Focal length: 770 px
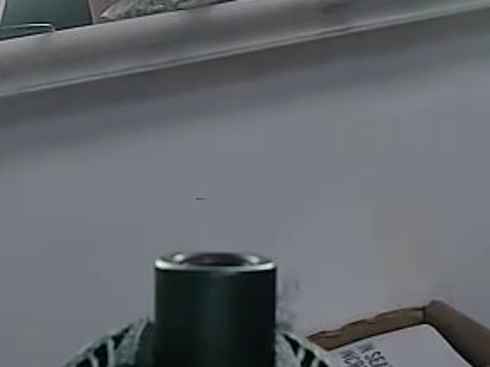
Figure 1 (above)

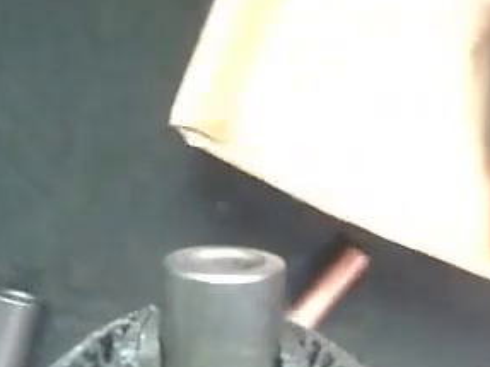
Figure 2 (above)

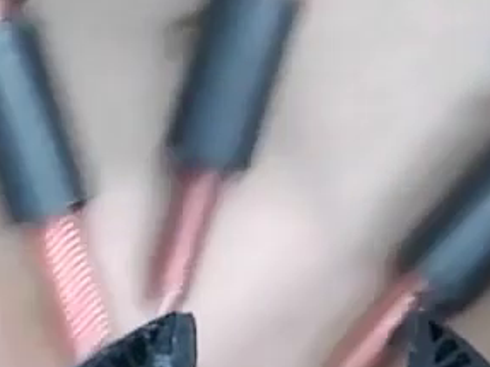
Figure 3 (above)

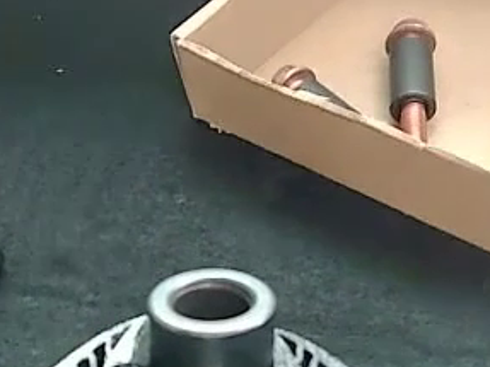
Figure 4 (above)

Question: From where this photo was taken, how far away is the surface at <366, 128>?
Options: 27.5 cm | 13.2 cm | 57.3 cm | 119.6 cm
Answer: 27.5 cm

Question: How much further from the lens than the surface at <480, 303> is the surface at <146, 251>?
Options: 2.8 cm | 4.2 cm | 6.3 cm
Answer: 4.2 cm

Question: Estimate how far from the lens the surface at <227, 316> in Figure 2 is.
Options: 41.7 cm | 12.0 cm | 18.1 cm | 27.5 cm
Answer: 12.0 cm

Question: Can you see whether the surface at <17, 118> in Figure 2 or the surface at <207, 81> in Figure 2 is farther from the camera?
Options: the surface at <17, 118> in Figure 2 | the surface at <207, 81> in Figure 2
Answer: the surface at <17, 118> in Figure 2

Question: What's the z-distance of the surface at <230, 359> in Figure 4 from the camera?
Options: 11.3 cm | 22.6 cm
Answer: 11.3 cm

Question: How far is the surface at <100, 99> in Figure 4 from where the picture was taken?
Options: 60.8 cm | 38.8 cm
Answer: 38.8 cm

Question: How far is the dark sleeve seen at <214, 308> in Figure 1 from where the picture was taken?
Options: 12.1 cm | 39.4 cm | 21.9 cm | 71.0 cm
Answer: 12.1 cm

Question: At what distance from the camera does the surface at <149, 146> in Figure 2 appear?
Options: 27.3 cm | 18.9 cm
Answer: 27.3 cm

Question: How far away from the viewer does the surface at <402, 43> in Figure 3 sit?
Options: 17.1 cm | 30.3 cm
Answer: 17.1 cm

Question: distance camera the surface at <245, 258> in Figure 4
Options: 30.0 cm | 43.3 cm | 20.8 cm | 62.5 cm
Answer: 30.0 cm

